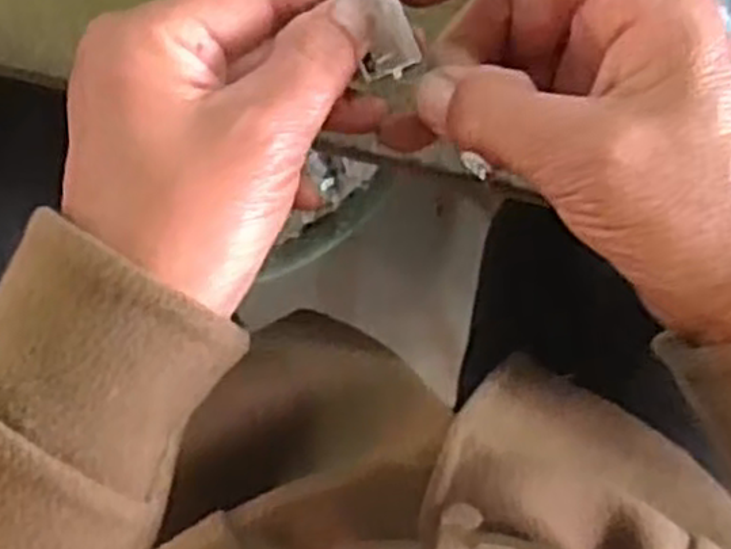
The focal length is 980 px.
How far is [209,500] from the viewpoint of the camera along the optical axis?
45.7 centimetres

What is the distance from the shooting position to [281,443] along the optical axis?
1.523 ft

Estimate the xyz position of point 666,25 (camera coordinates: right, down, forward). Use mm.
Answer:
(74, -62, 248)

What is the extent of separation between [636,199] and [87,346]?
0.14 metres

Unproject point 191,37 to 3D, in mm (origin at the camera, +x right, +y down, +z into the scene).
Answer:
(-46, -62, 255)

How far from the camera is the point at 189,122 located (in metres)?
0.25

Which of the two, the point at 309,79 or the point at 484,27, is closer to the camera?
the point at 309,79

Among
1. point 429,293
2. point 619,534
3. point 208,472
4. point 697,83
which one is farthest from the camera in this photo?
point 429,293

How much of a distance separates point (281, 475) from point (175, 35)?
26.7 cm

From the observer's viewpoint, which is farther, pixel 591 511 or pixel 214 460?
pixel 214 460

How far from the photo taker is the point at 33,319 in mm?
240

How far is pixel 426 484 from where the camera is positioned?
1.286ft

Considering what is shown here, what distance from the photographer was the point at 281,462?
1.527 feet

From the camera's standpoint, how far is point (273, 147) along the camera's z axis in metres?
0.25

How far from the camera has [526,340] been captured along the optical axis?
63.9 centimetres

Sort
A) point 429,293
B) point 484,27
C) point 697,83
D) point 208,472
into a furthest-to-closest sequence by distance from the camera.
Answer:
point 429,293, point 208,472, point 484,27, point 697,83

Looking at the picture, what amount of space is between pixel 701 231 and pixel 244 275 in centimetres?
11.6

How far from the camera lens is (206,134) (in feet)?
0.81

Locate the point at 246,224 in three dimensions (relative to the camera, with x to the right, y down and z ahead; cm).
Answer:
(-3.1, -1.3, 25.3)

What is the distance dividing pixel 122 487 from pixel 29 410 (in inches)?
1.36

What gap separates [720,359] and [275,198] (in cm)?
12.6

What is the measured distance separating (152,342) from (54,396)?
0.03 metres

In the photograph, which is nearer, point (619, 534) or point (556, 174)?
point (556, 174)
